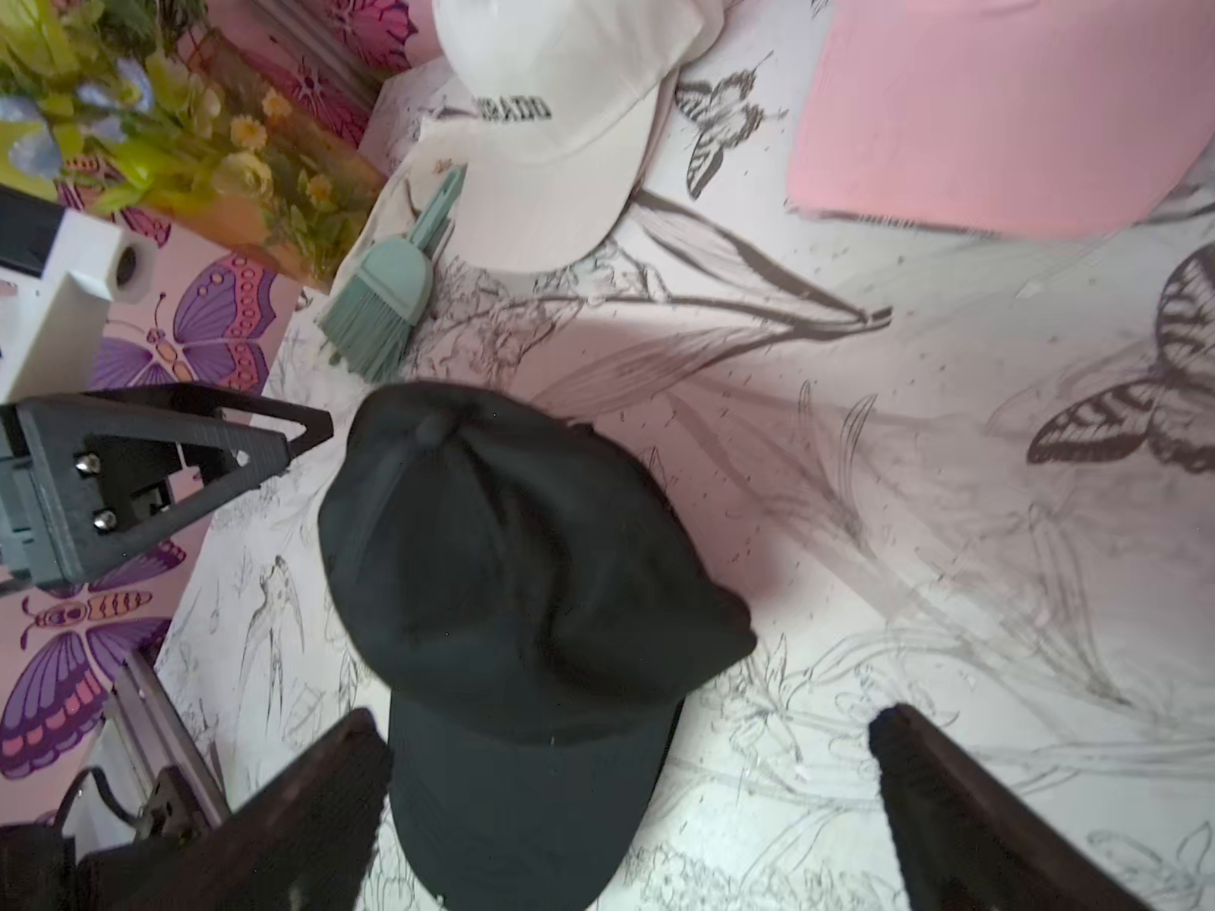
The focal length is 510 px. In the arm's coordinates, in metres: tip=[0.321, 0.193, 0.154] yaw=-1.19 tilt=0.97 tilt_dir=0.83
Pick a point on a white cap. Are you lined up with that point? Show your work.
White cap: pixel (560, 67)
Spot straight below the gripper: (820, 696)
Gap right in the picture ≈ -0.090 m
Gap up in the picture ≈ 0.319 m
Picture right, in the arm's axes = (cos(yaw), sin(yaw)) = (cos(-1.19), sin(-1.19)) = (0.372, -0.928)
Picture up, in the arm's axes = (-sin(yaw), cos(yaw)) = (0.928, 0.372)
Move = gap right × picture right + gap up × picture up = -0.090 × (0.372, -0.928) + 0.319 × (0.928, 0.372) = (0.263, 0.202) m
Goal = tip + move = (0.321, 0.193) + (0.263, 0.202) = (0.584, 0.395) m
Distance to move = √(0.263² + 0.202²) = 0.332 m
Lined up (within 0.02 m)? 0.332 ≥ 0.02, so no
